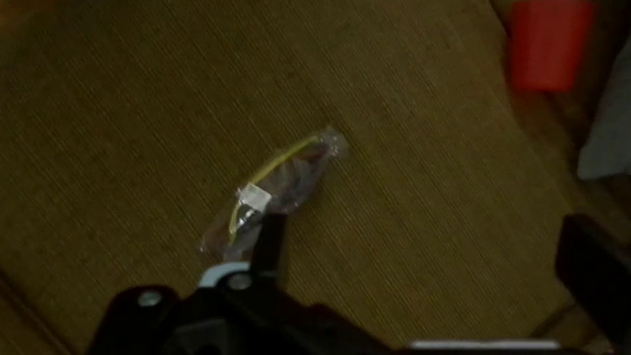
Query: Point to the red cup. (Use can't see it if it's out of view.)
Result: (548, 46)
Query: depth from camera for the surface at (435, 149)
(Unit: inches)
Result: ~19.3 inches.
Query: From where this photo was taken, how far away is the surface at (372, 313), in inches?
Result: ~18.5 inches.
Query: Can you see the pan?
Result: No.
